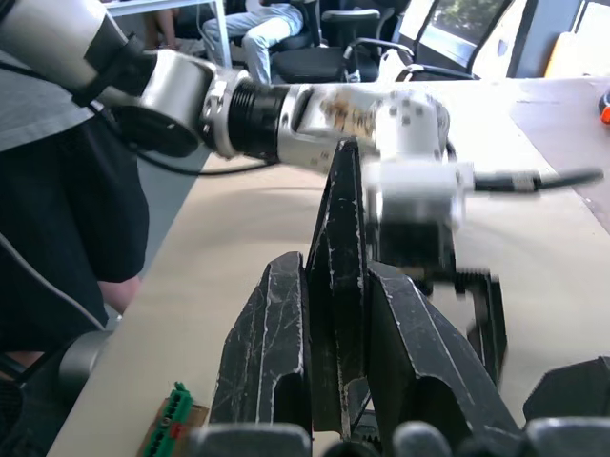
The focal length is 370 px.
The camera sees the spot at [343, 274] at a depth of 8 centimeters.
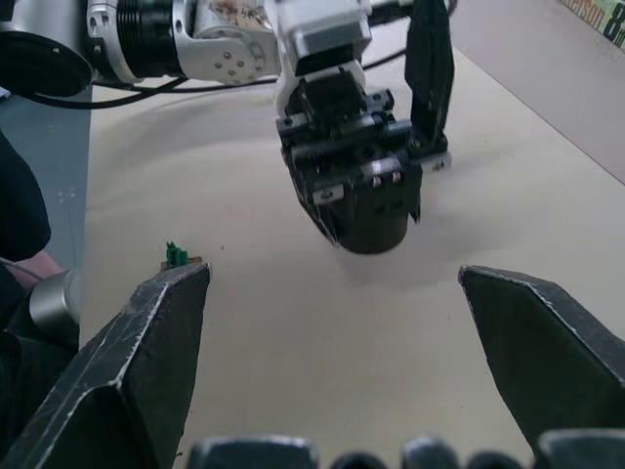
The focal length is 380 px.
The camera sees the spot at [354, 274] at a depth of 24 centimeters.
